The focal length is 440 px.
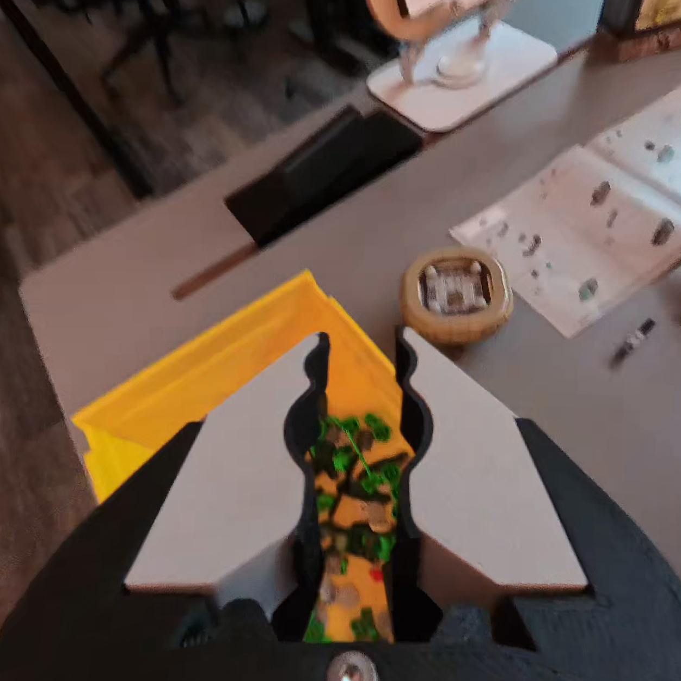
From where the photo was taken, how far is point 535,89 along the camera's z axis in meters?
0.59

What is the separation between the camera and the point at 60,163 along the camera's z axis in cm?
205.3

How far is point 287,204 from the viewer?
0.56 m

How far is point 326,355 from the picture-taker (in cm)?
13.3

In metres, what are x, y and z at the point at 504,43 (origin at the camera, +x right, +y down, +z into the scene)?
(0.235, -0.418, 0.645)

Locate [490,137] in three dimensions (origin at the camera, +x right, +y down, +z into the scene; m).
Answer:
(0.189, -0.248, 0.556)

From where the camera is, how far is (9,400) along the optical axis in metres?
1.42

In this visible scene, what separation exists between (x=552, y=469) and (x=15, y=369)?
5.800 ft

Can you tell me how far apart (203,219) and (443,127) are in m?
0.33

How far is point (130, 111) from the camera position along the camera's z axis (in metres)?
2.16

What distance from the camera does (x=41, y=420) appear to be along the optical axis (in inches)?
53.17

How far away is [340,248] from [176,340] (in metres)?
0.21

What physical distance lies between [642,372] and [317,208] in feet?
1.31

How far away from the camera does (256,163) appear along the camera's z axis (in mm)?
619

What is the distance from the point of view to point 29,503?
1.22m

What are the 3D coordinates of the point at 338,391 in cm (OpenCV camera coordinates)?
(0.0, 5.0, 41.1)
